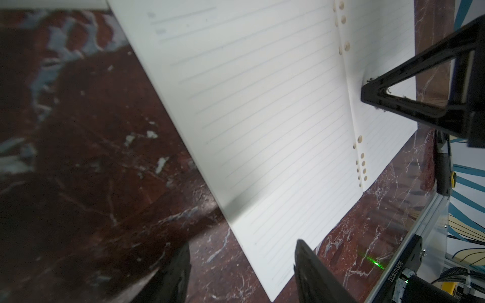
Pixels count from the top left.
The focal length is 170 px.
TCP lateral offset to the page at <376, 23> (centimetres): 13.2 right
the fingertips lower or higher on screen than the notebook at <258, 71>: lower
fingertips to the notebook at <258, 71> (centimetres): 10.0
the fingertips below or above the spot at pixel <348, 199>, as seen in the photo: below
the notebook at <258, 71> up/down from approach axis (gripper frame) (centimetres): 8.2 up
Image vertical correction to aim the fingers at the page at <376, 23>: up
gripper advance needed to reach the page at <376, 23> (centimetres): 13.9
